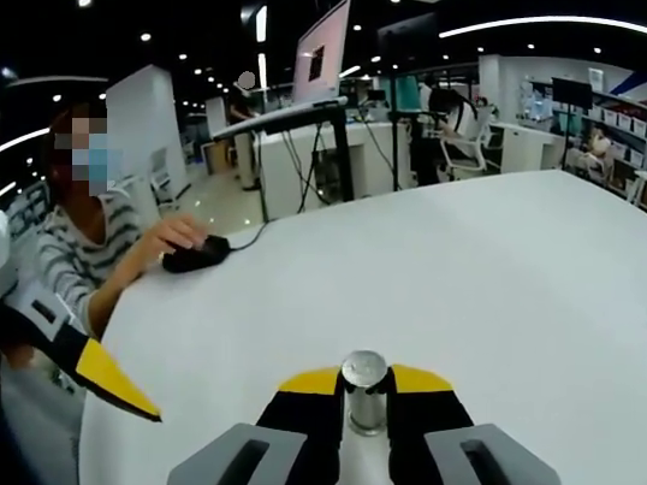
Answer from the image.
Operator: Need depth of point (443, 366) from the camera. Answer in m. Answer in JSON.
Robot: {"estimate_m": 0.146}
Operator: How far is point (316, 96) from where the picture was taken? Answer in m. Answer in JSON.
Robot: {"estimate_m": 0.488}
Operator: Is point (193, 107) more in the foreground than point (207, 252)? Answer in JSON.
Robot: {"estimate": false}
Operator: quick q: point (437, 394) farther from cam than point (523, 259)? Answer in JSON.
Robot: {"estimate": false}
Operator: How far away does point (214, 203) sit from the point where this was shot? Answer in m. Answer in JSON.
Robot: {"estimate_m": 3.126}
